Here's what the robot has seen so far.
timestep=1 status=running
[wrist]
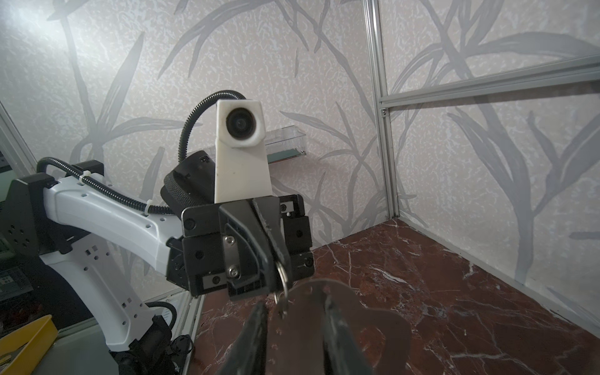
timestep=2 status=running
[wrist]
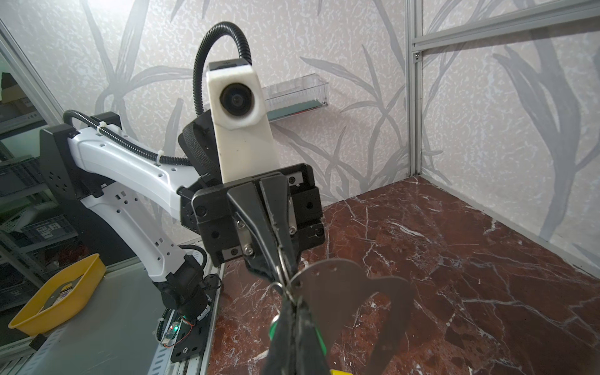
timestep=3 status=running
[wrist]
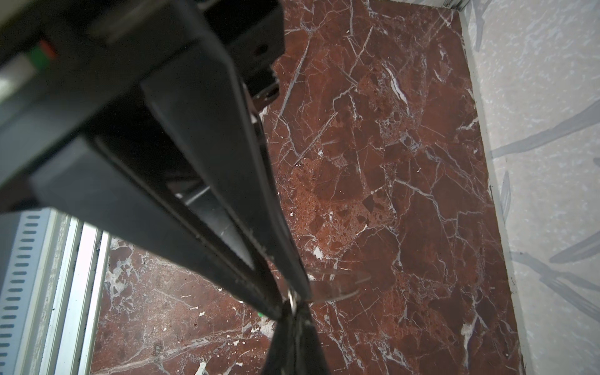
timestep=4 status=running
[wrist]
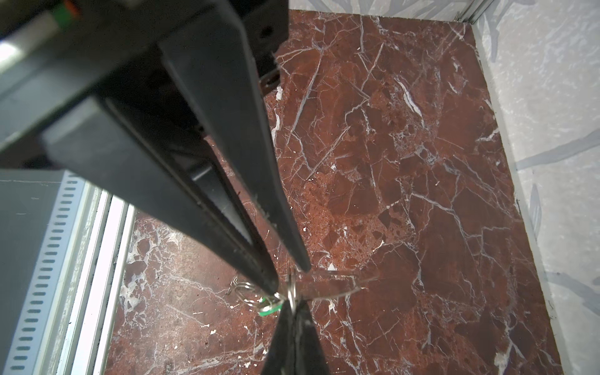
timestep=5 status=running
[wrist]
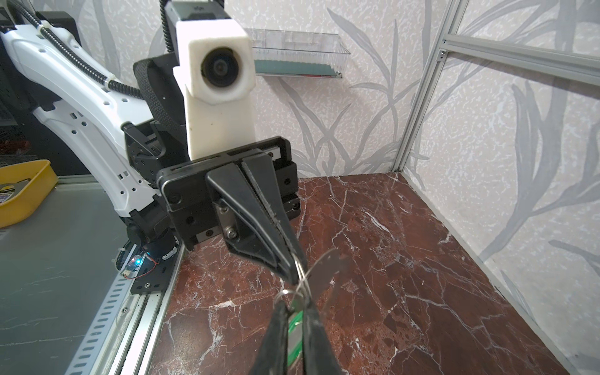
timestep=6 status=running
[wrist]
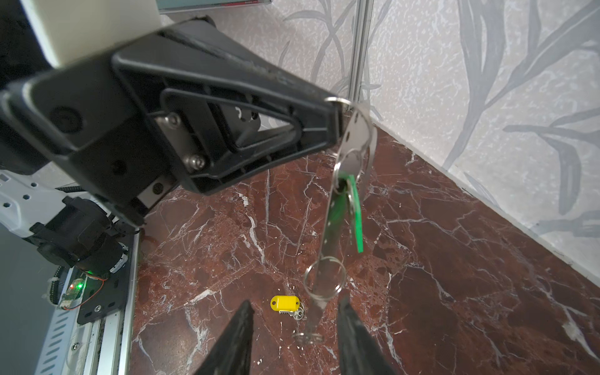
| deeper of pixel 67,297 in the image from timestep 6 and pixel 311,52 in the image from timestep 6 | pixel 311,52 in the image from timestep 6 |
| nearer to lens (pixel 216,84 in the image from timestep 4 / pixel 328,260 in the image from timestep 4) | pixel 216,84 in the image from timestep 4 |
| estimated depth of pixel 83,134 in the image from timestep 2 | 293 mm |
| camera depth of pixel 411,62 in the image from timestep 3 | 476 mm |
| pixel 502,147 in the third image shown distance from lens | 455 mm |
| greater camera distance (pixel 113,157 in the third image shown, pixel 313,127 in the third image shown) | pixel 313,127 in the third image shown |
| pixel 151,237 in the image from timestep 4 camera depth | 351 mm |
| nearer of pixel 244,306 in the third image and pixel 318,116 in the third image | pixel 244,306 in the third image |
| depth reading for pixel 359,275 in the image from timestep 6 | 374 mm |
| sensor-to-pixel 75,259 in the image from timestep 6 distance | 327 mm |
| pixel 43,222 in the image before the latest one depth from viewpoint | 579 mm |
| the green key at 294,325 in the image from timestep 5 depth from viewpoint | 80 mm |
